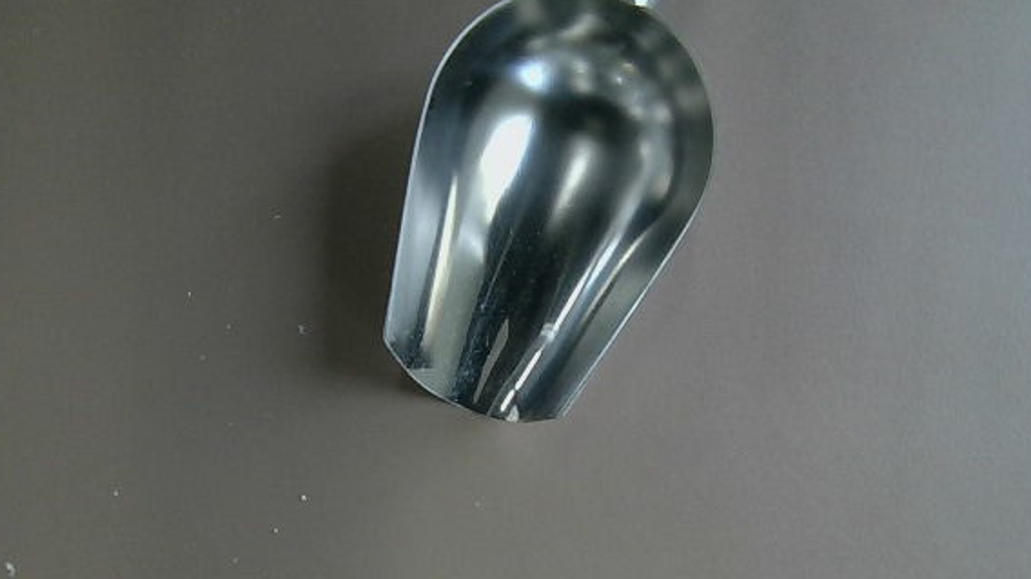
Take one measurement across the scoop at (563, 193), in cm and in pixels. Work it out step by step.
Actual size ≈ 9.7 cm
Edges: (409, 168), (692, 215)
Apparent size = √((692 − 409)² + (215 − 168)²) = 287 px
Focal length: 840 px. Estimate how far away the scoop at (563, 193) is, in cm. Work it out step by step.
Depth = focal length × actual size ÷ apparent size = 840 × 9.7 ÷ 287 = 28.4 cm
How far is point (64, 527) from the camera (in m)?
0.32
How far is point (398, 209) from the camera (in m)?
0.32
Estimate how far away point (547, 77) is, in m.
0.29
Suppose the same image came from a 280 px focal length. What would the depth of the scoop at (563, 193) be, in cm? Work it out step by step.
Depth = focal length × actual size ÷ apparent size = 280 × 9.7 ÷ 287 = 9.5 cm
